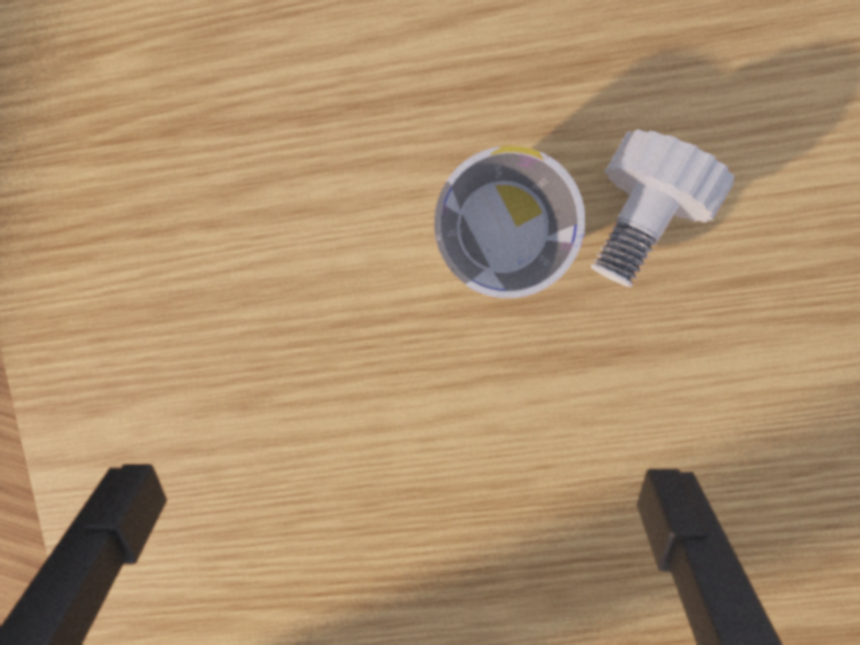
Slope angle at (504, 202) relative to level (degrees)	0
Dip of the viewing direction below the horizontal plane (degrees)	83
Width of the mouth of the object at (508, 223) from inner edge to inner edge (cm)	5
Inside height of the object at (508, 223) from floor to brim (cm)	4
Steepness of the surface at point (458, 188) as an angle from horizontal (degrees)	79
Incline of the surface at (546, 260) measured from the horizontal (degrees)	78
